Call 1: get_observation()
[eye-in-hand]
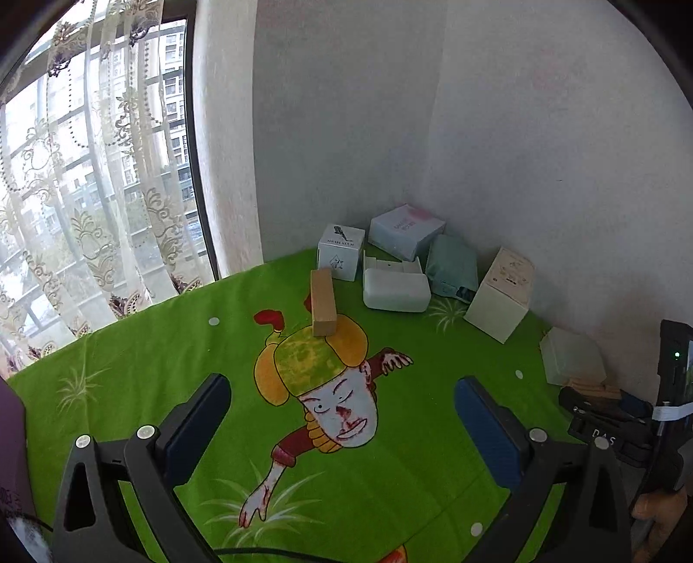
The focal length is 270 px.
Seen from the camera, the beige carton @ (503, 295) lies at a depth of 7.9 inches.
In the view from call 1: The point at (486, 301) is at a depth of 8.5 inches.
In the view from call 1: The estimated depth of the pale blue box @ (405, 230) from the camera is 11.6 inches.
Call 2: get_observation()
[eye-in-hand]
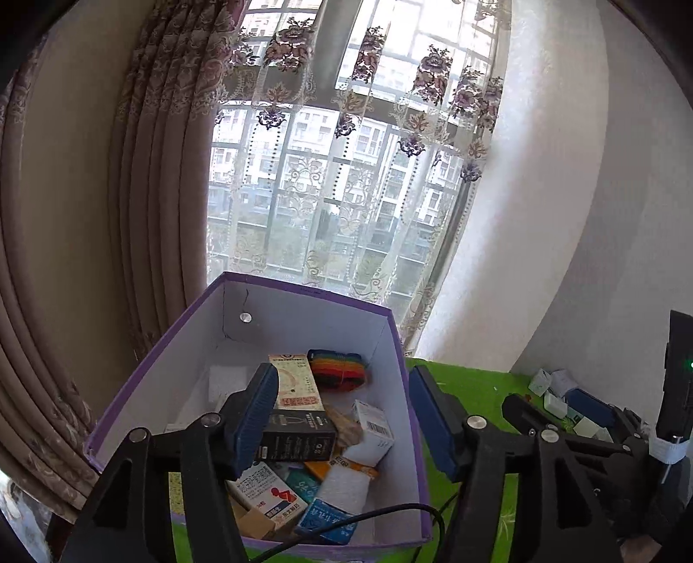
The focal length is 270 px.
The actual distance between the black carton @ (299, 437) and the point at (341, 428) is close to 2.0 inches.
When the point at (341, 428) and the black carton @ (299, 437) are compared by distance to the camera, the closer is the black carton @ (299, 437).
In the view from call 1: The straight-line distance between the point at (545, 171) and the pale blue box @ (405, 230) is 7.1 inches.
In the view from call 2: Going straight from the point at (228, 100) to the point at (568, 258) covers 36.2 inches.
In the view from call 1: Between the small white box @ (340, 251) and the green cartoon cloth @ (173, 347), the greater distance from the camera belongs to the small white box.
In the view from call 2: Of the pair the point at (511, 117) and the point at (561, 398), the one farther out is the point at (511, 117).
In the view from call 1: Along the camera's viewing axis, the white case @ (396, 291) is 9.2 inches out.
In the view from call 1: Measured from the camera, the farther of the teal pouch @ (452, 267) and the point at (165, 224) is the point at (165, 224).
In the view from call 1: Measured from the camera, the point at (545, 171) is 7.7 inches away.
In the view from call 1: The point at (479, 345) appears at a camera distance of 8.7 inches.
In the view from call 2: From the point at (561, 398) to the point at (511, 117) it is 31.3 inches.
